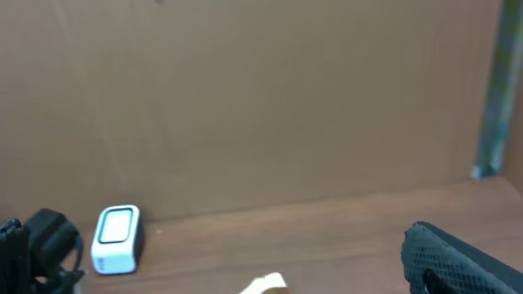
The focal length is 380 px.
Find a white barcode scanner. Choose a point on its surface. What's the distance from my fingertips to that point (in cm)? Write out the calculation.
Where the fingertips would meet: pixel (223, 239), depth: about 9.5 cm
White barcode scanner: pixel (118, 241), depth: about 79.6 cm
Forward = object depth - fingertip depth = 79.6 - 9.5 = 70.1 cm
Right of the fingertips: about -22.5 cm
Down from the fingertips: about 26.3 cm
Total distance = sqrt(forward^2 + right^2 + down^2) = sqrt(70.1^2 + (-22.5)^2 + 26.3^2) = 78.2 cm
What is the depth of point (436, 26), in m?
0.69
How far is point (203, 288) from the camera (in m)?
0.73
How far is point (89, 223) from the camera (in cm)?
94.3
